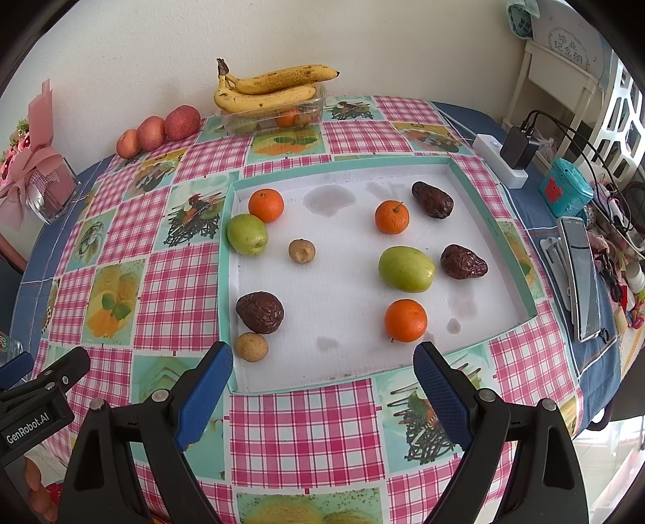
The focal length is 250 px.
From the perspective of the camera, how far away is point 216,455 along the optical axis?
0.155 m

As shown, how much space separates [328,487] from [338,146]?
0.395 metres

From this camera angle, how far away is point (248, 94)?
326 millimetres

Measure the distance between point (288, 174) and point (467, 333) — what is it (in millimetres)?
256

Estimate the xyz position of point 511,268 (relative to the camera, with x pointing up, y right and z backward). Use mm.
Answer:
(9, 202, -207)

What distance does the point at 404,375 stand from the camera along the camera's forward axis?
0.618ft

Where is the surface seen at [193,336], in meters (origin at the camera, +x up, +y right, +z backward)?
(-0.057, -0.123, -0.211)

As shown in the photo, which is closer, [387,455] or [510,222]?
[387,455]

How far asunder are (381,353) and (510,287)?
0.162 m

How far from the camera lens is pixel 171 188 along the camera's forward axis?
31.0 cm

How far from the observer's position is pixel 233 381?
0.178 metres

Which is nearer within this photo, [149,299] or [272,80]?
[149,299]

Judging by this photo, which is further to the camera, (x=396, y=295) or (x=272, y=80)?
(x=272, y=80)

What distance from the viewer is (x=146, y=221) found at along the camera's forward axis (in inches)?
11.31

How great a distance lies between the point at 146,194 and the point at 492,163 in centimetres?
57.1

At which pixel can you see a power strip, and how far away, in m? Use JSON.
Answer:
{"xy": [500, 161], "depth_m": 0.289}

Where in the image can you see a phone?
[579, 274]

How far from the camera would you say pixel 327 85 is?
409 millimetres

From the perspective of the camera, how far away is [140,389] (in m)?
0.182
